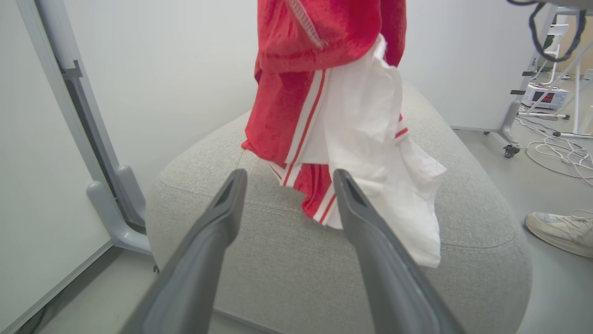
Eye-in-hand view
Identify whichever of the point at (375, 150) and the point at (115, 235) lies farther from the camera.
the point at (115, 235)
Identify whichever of the point at (123, 224) and the point at (485, 194) lies farther from the camera.
the point at (123, 224)
Identify whichever of the point at (321, 56) and the point at (285, 255) lies farther from the camera.
the point at (285, 255)
If I'm looking through this camera, how far away is the point at (420, 164)? Report lengths in millimetres. No need to be exact. Say it as you would aloud.
two hundred nineteen millimetres
Not the pixel distance, the real one: how far is the point at (285, 255) from the point at (115, 235)? Report lengths in millimetres. No need to be exact. Say it as you would aloud.
five hundred fifty-three millimetres
